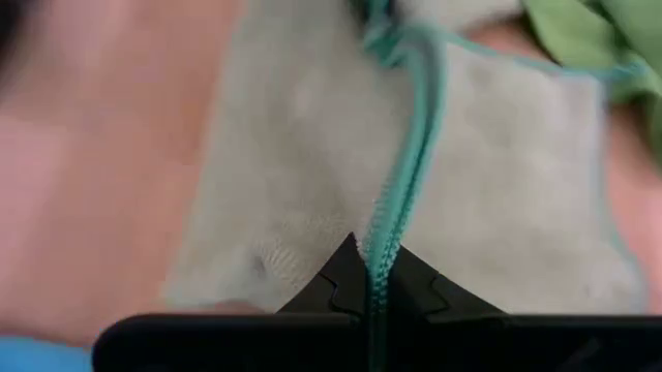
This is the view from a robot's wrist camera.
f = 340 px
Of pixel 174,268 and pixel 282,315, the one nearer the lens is pixel 282,315.
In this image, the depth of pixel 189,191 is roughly 183 millimeters.
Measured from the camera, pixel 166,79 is 195 millimeters away.
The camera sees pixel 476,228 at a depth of 205 millimeters.
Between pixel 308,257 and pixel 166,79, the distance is 133 millimeters.
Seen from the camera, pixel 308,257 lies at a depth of 180 millimeters.
